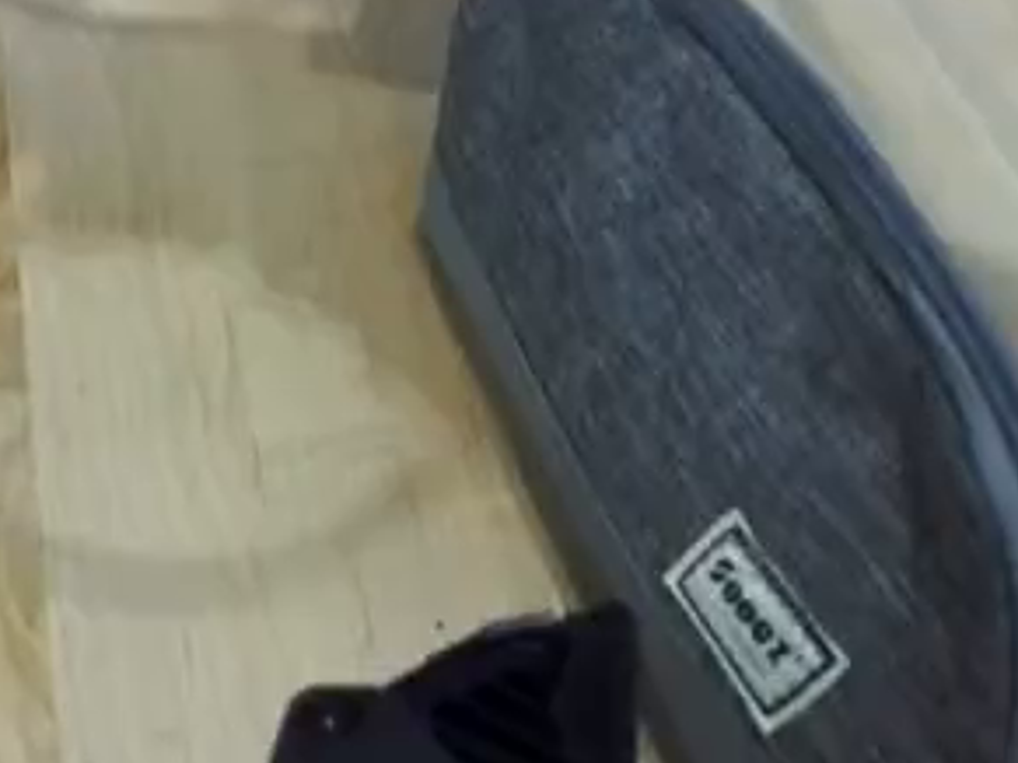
From end to end, how long is the small white label? Round it. Roughly 4 centimetres.
